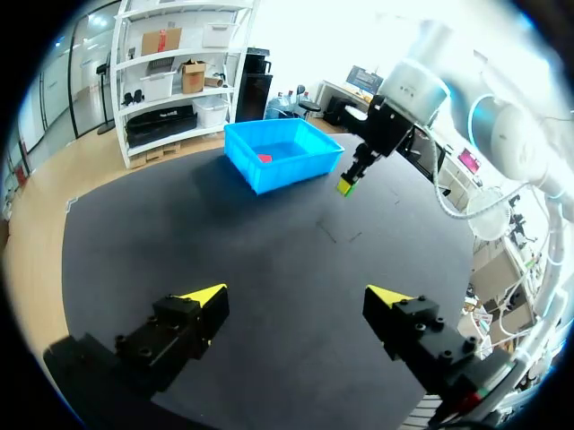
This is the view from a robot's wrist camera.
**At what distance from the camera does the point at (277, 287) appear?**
24.4 cm.

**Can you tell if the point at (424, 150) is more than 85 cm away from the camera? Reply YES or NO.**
YES.

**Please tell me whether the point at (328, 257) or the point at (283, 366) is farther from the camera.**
The point at (328, 257).

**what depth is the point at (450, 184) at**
191.8 cm.

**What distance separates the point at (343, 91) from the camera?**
208.6 cm.

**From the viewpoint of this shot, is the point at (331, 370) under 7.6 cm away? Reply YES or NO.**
NO.

